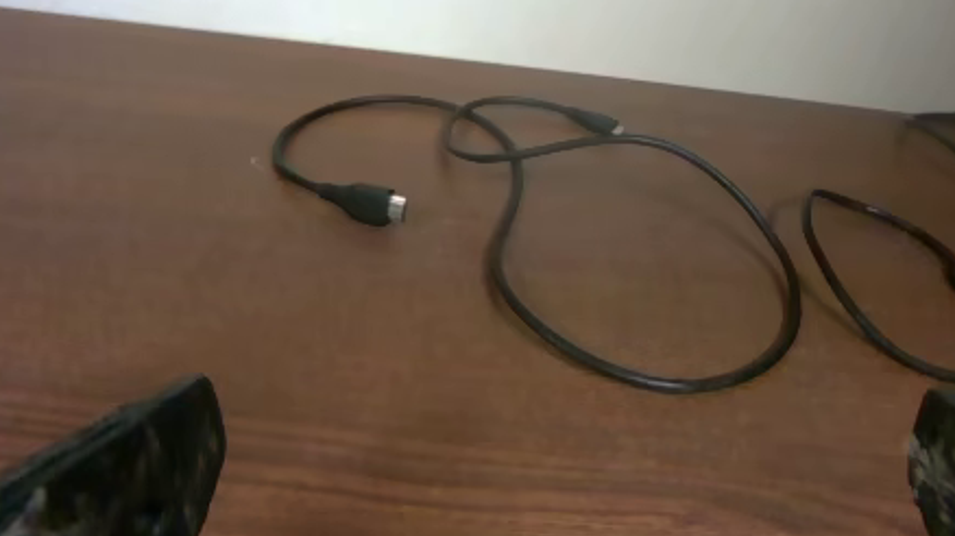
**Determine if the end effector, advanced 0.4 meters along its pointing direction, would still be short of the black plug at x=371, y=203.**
no

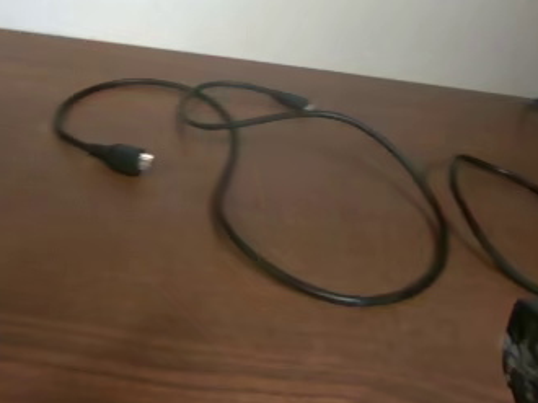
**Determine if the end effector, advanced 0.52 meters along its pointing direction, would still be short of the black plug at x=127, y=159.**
no

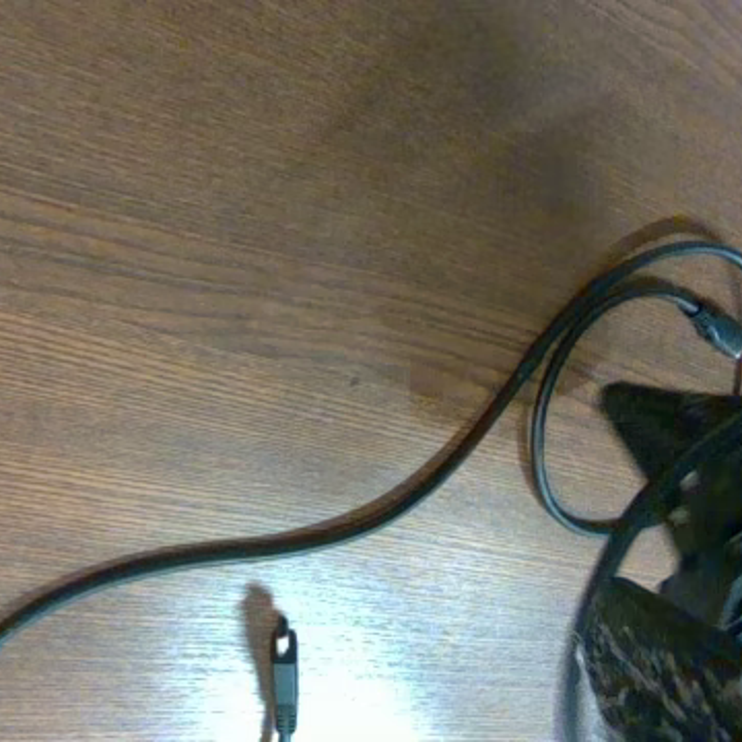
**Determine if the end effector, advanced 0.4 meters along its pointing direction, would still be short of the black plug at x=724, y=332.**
no

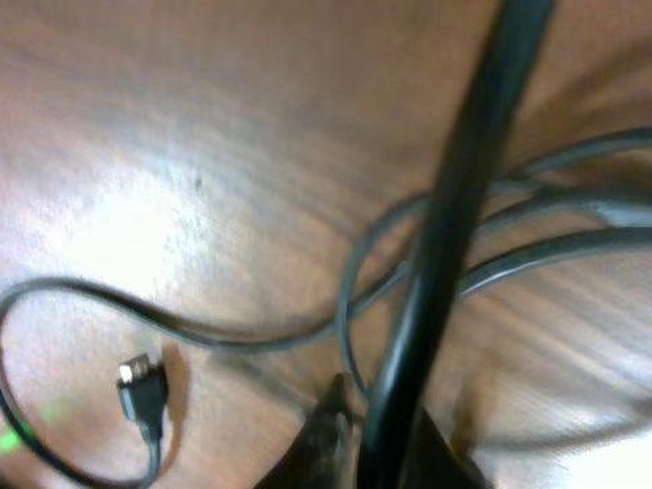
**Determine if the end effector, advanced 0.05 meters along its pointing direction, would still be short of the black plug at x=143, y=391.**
yes

